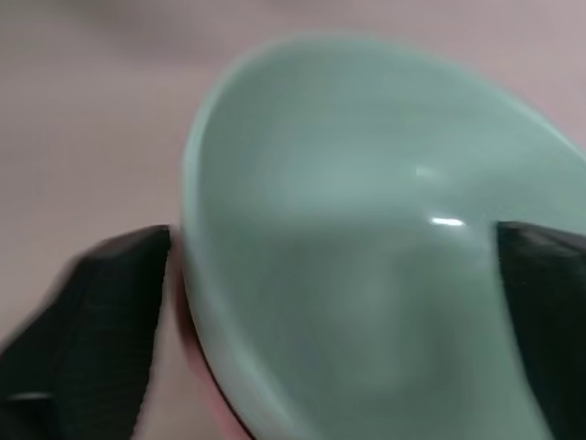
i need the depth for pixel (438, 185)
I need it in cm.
15.9 cm
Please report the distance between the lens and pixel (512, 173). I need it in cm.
16.0 cm
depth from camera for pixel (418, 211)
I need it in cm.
15.7 cm
